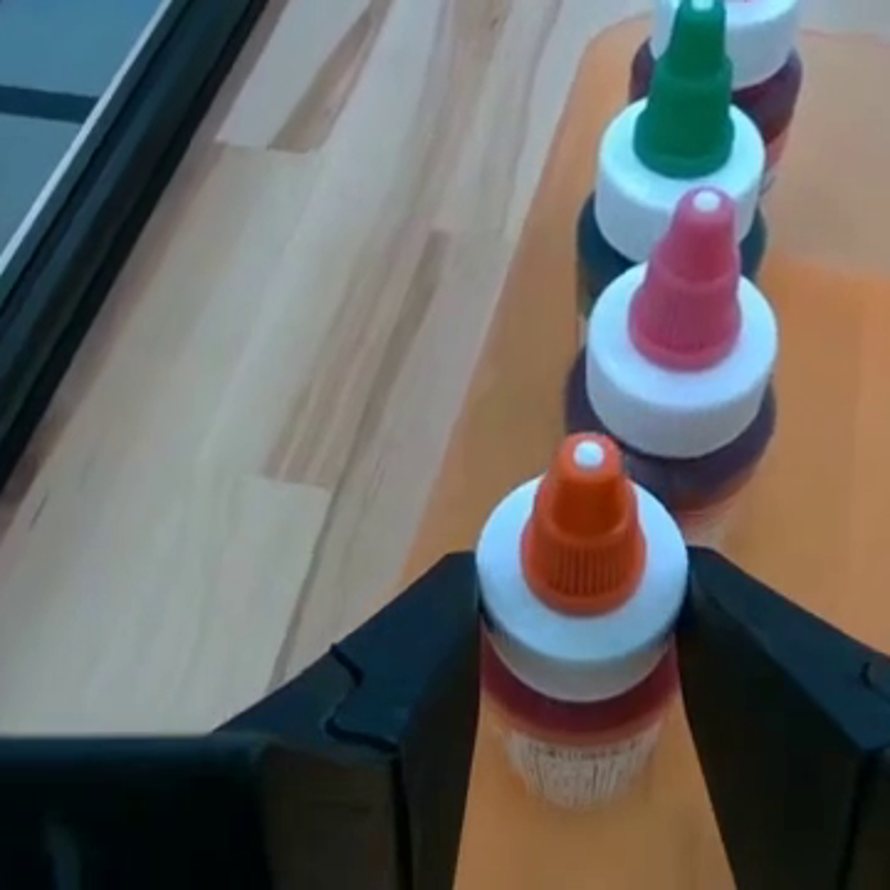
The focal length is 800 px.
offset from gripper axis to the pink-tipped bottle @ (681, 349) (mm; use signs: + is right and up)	[+14, +30]
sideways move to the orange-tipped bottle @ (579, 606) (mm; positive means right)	-2
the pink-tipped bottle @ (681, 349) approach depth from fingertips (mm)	19
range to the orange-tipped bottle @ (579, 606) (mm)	92
